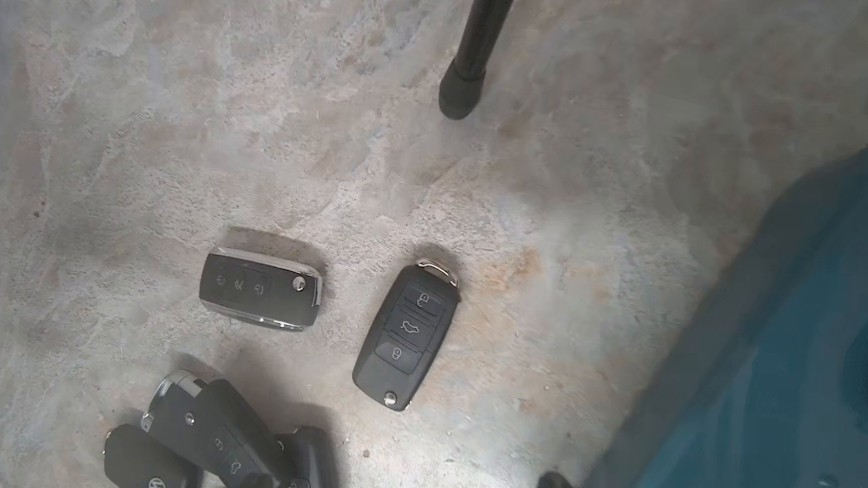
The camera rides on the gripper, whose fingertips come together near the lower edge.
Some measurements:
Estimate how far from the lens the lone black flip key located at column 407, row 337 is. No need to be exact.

20cm

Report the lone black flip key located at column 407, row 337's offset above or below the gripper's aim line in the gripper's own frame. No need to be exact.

down by 4cm

